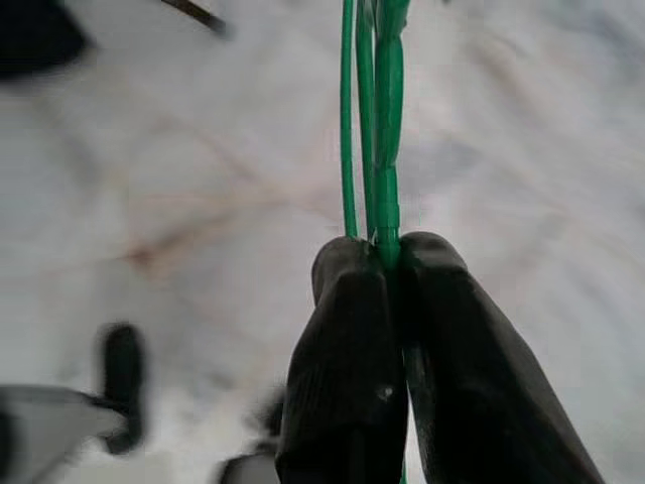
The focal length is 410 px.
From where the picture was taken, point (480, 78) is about 770 mm away.
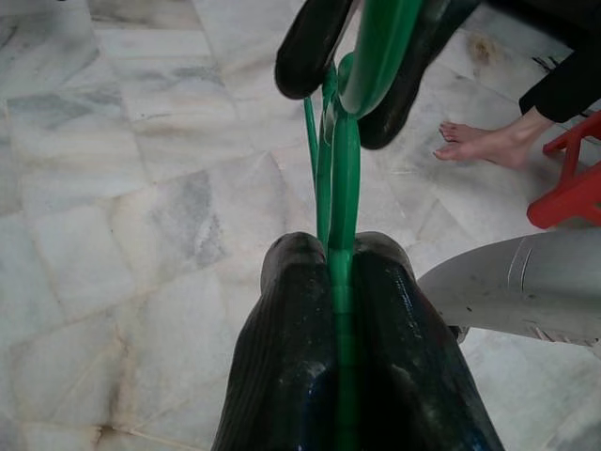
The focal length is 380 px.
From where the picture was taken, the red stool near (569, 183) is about 978 mm away.
